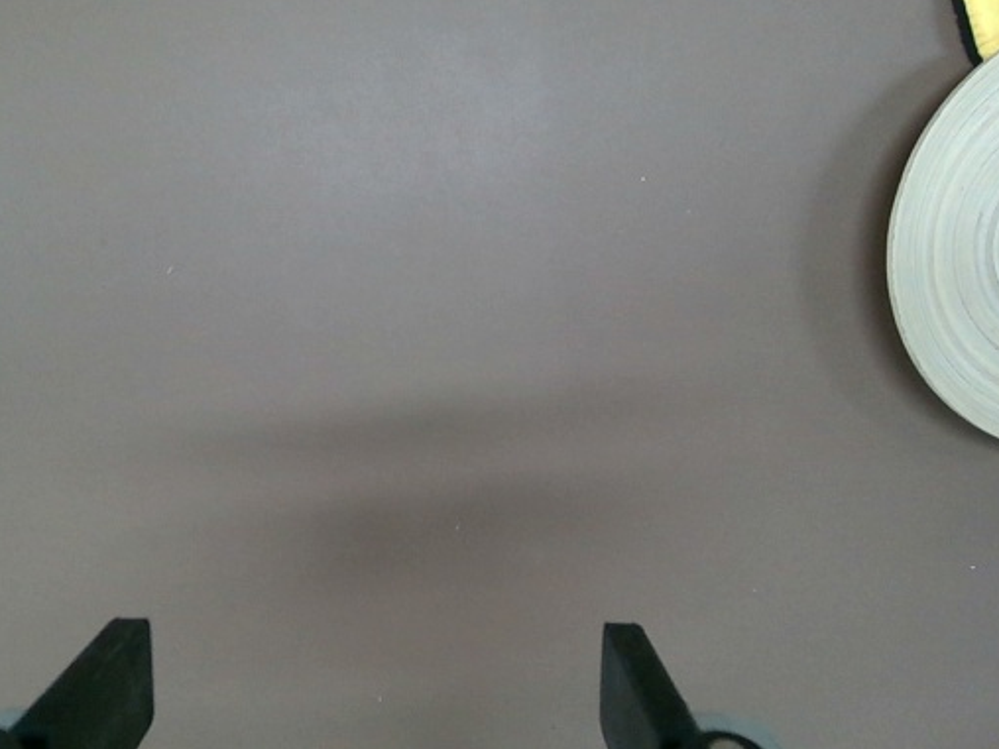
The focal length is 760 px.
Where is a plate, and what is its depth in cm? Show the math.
Position in the image: (970, 221)
Edge pixels: (969, 77), (969, 419)
Apparent size = 419 − 77 = 342 px
Physical size ≈ 23.1 cm
Depth = focal length × physical size / apparent size = 760 × 23.1 / 342 = 51.3 cm
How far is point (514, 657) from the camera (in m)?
0.581
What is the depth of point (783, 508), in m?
0.564
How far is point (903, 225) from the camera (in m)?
0.502
